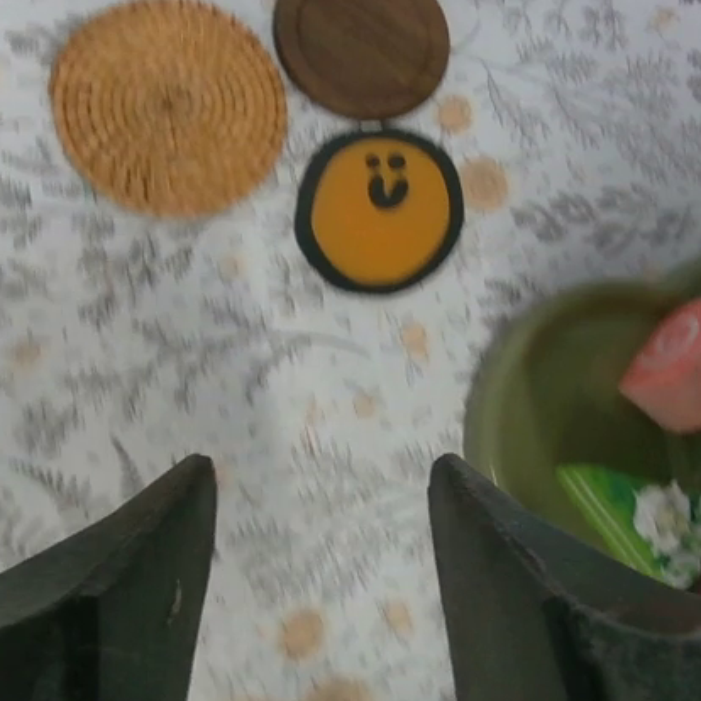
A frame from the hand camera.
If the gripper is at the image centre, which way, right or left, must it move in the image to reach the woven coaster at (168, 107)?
Left

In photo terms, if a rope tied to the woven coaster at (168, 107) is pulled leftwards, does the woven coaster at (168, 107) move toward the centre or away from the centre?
Away from the centre

